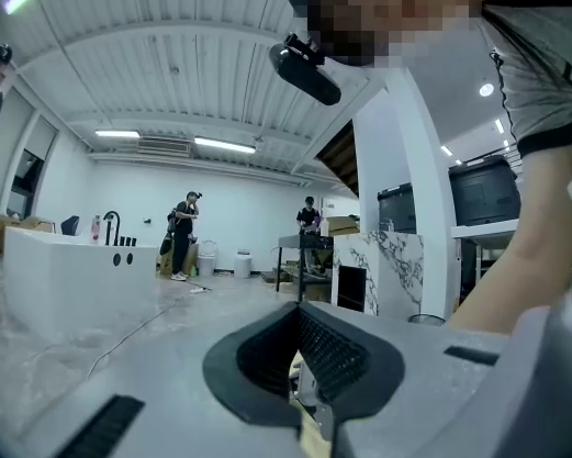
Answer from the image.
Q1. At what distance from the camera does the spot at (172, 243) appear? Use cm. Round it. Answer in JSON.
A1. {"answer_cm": 268}

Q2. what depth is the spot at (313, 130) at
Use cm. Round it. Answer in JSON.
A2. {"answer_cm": 283}

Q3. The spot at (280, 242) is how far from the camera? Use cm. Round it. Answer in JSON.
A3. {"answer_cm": 263}

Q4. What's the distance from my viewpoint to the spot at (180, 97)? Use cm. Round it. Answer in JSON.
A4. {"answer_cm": 199}

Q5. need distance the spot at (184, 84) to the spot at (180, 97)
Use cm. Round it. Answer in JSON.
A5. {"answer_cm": 33}

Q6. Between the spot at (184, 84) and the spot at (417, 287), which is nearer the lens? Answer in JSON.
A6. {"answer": "spot at (417, 287)"}

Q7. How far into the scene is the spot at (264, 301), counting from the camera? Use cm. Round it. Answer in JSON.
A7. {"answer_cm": 205}

